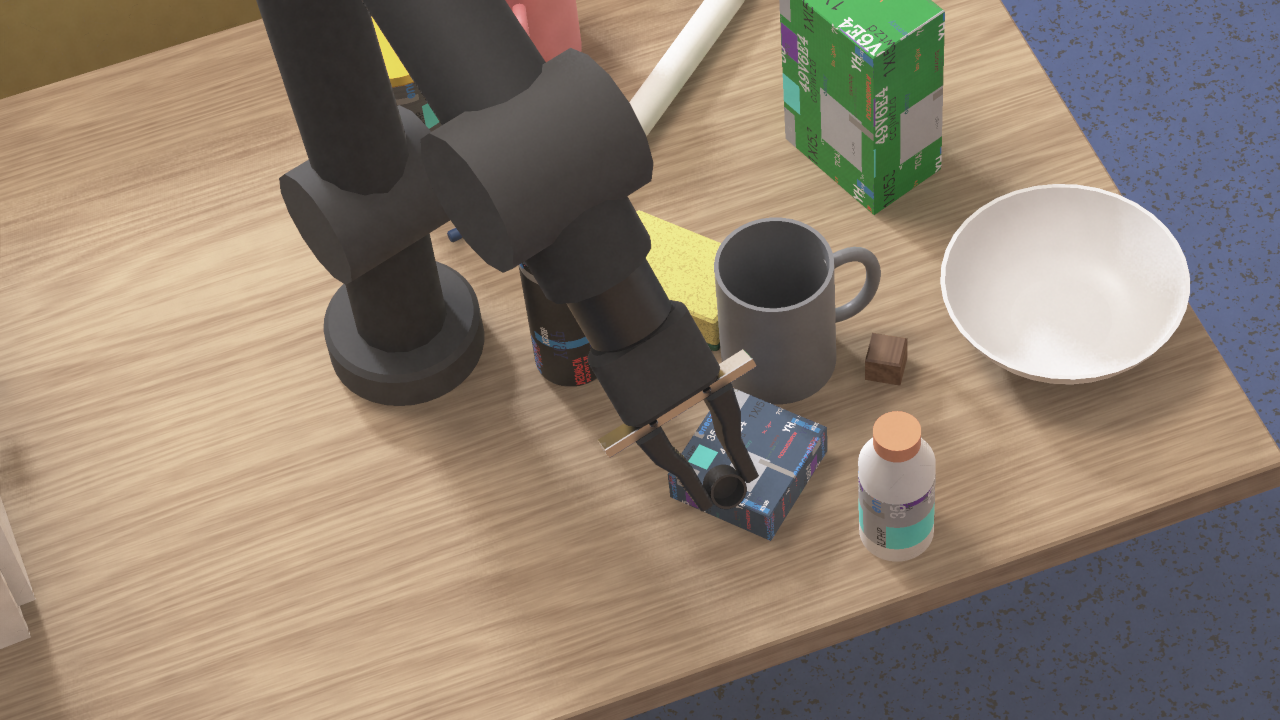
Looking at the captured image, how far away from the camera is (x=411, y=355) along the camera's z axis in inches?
73.80

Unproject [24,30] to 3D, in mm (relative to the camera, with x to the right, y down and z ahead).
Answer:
(-497, -266, 2221)

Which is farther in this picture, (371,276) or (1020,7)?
(1020,7)

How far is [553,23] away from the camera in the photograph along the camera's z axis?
201.2 centimetres

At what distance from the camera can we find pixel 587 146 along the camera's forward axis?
1395 millimetres

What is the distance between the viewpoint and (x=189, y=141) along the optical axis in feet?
6.73

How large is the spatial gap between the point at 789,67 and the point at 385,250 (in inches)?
13.62

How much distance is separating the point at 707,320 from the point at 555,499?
16.2 cm

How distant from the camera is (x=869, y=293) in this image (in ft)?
6.13

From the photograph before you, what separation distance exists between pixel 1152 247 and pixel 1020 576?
25.5 cm

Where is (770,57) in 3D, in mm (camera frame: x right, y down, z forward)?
(98, -226, 2059)

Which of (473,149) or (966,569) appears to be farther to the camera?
(966,569)

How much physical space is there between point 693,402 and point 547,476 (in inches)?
14.70

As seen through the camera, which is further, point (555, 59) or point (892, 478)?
point (892, 478)

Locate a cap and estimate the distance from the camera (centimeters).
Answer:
[725,486], 152.9 centimeters

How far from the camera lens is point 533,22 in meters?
2.00

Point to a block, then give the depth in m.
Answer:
(886, 359), 1.857 m

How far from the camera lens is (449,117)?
1.42 m

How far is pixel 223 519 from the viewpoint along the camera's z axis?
1.85 meters
